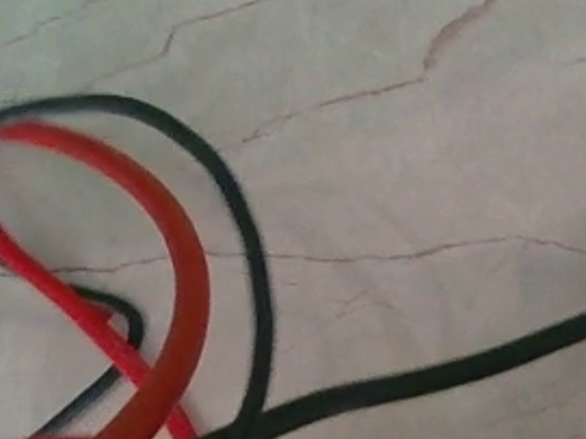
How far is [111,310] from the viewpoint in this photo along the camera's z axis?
0.116 meters

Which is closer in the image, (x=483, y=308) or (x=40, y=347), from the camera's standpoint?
(x=483, y=308)

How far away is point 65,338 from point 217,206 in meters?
0.028

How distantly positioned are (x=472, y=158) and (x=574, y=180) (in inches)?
0.48

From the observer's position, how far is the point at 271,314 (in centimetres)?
10.7

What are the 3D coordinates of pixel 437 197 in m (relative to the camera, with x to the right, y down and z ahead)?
(0.017, -0.003, 0.101)

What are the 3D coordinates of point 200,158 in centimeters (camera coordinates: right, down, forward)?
(-1.2, -0.7, 11.3)

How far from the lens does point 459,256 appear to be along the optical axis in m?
0.099

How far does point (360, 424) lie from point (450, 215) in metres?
0.028

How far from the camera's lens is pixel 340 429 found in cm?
10.3

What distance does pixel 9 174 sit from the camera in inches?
4.86

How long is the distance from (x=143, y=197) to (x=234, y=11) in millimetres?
26

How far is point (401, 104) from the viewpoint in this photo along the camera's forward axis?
103 millimetres

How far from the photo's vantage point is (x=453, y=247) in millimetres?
100

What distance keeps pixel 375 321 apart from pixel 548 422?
0.078ft

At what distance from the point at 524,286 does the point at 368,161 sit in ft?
0.080

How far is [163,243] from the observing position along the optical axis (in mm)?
114

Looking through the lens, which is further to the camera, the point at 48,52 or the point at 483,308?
the point at 48,52

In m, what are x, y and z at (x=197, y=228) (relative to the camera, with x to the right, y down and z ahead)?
(-0.012, 0.001, 0.112)

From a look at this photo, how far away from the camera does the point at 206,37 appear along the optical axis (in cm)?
11.4

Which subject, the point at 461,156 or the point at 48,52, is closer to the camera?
the point at 461,156
